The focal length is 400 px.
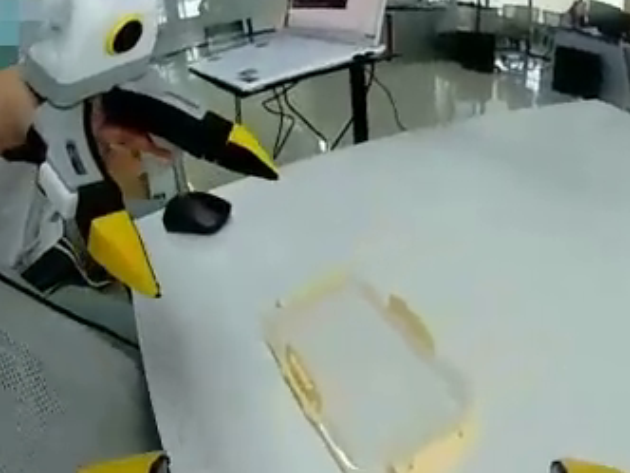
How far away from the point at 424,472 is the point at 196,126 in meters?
0.268

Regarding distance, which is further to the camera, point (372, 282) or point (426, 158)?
point (426, 158)

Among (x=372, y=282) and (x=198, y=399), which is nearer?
(x=198, y=399)

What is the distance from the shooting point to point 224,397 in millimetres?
285

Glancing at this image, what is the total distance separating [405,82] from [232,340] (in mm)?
3576

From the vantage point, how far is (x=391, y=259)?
39.6cm

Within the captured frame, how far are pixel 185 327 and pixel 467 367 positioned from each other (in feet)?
0.821

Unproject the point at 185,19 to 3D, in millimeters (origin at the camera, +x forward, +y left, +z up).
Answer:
(4549, 1760, 2866)

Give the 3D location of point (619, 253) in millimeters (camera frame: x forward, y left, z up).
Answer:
(359, -344, -13)

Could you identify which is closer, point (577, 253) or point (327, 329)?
point (327, 329)

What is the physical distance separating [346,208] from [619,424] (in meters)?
0.377

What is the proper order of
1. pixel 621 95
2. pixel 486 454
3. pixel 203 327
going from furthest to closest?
pixel 621 95 > pixel 203 327 > pixel 486 454

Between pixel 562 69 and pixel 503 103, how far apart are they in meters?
0.839

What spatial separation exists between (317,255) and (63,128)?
282 millimetres

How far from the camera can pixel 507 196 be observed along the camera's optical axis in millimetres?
474

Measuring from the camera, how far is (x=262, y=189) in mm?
553

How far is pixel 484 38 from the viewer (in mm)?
3726

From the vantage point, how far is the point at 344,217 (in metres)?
0.469

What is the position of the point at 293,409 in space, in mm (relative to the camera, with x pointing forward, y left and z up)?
(272, 18, -125)

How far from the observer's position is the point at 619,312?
294 millimetres

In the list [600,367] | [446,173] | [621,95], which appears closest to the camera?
[600,367]

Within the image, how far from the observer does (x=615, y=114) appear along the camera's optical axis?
0.759 meters

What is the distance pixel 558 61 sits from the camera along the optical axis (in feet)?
9.702
